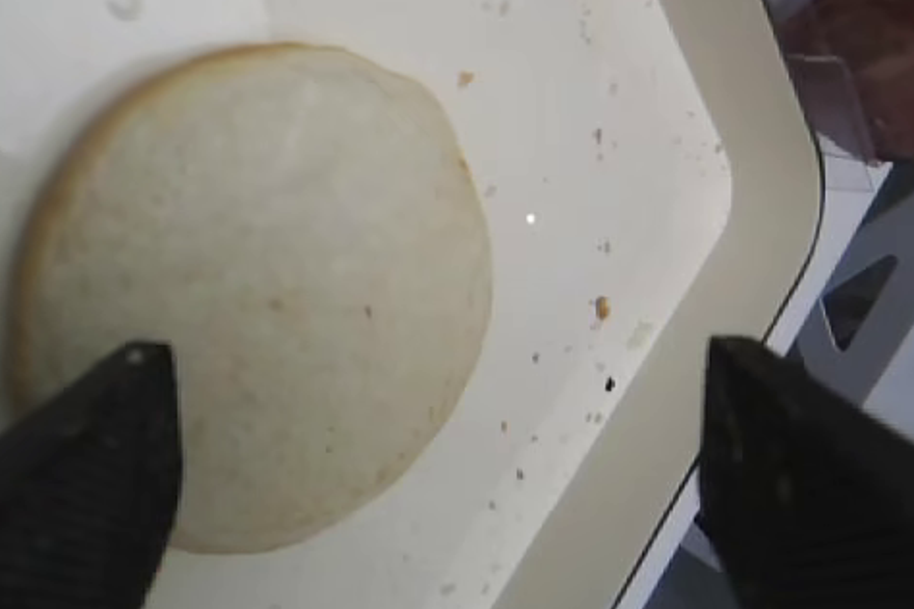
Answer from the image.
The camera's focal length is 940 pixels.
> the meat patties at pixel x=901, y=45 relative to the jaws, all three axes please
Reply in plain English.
Relative to the jaws and in their own frame, the meat patties at pixel x=901, y=45 are 12.3cm to the right, 1.4cm up and 14.4cm forward.
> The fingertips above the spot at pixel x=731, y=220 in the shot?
No.
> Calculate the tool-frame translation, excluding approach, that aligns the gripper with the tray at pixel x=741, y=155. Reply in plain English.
In the gripper frame, pointing the fingers straight at the tray at pixel x=741, y=155 calls for a shift of 9.1cm to the right and 2.3cm down.
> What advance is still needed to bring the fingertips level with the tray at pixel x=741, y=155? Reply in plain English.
The along-axis distance from the fingertips to the tray at pixel x=741, y=155 works out to 16.3cm.
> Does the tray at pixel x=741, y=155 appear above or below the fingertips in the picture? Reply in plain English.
In the picture, the tray at pixel x=741, y=155 is above the fingertips.
